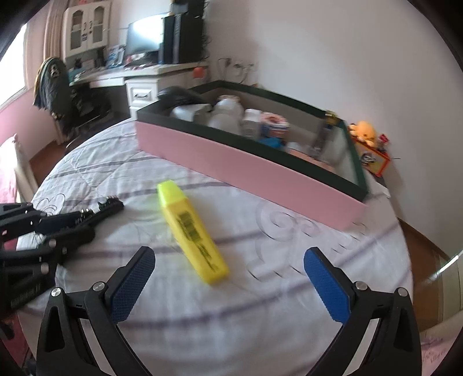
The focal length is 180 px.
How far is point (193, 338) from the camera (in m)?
0.092
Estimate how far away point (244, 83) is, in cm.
109.1
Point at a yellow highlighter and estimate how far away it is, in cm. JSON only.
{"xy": [200, 250], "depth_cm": 12.9}
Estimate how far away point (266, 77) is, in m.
1.009
